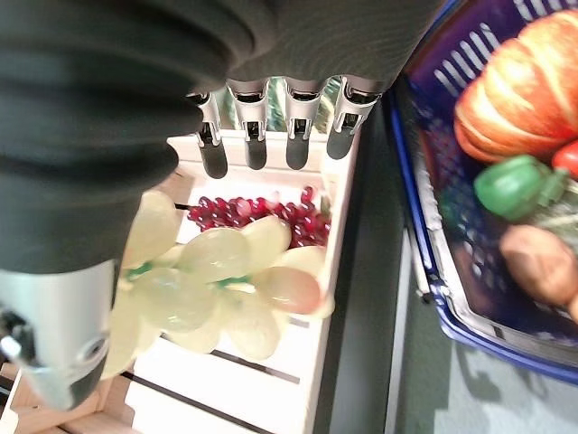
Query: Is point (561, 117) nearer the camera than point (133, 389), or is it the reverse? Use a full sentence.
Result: Looking at point (561, 117) and point (133, 389), what sits nearer the lens is point (561, 117).
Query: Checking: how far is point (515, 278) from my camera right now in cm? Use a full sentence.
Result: The distance between the camera and point (515, 278) comes out to 34.5 cm.
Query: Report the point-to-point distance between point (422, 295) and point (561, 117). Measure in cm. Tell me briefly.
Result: The distance separating point (422, 295) and point (561, 117) is roughly 26.5 cm.
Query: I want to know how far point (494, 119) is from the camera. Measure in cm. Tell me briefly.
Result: The z-distance from the camera to point (494, 119) is 36.7 cm.
